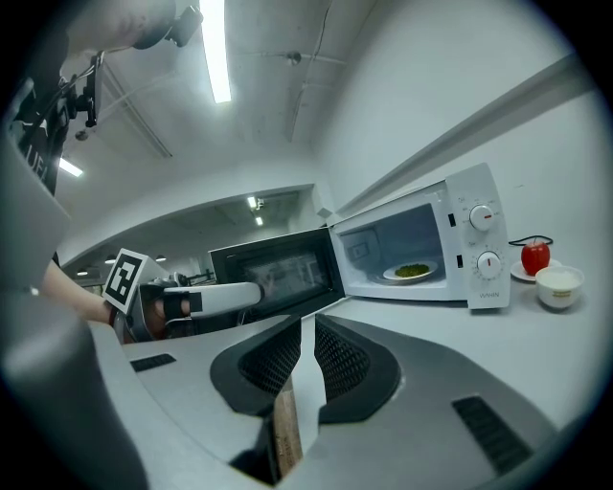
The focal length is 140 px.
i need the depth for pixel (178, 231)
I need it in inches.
134.1 in
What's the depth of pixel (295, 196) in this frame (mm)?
3968 mm
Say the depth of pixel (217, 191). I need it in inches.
84.2 in
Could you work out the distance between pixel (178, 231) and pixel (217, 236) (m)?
1.267 m
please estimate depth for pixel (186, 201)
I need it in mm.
1994 mm
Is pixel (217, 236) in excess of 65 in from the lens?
yes
